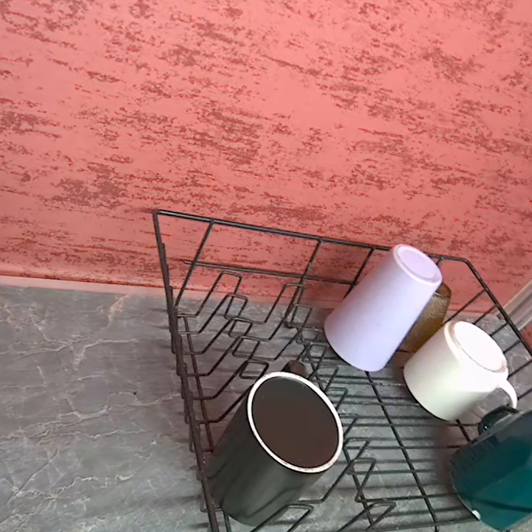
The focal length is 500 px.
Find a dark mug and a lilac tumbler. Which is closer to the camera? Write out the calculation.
Dark mug: pixel (281, 443), depth ≈ 36.6 cm
Lilac tumbler: pixel (370, 324), depth ≈ 56.6 cm
Compare the depths: 36.6 < 56.6
Closer to the camera: dark mug
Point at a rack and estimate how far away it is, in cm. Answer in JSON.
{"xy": [251, 312], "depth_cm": 63.4}
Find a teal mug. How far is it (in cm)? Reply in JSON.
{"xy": [527, 462], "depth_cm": 46.5}
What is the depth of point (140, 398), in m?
0.494
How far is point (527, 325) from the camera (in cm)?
88.0
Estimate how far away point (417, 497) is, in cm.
50.5
